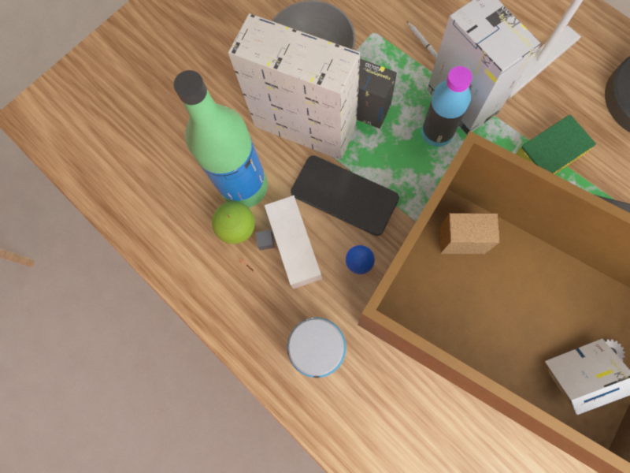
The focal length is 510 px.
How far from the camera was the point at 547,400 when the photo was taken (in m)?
0.701

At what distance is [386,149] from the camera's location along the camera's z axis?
2.648ft

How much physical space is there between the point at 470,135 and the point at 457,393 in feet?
1.160

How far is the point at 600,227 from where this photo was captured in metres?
0.631

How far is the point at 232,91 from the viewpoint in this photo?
33.38 inches

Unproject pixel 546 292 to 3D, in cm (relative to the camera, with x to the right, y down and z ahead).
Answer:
(33.4, 8.1, 73.7)

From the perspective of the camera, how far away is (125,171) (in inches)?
32.37

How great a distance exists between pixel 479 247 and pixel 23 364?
5.267 ft

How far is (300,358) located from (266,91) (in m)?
0.354

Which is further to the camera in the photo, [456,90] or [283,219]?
[283,219]

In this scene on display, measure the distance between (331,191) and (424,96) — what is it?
0.221m

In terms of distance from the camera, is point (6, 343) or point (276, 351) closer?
point (276, 351)

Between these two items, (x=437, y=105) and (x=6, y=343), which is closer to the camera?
(x=437, y=105)

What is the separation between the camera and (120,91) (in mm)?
859

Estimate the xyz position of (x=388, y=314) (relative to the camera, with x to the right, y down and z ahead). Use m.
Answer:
(0.107, 0.114, 0.741)

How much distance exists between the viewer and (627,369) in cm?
63.3

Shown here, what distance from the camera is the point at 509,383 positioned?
70.9 centimetres
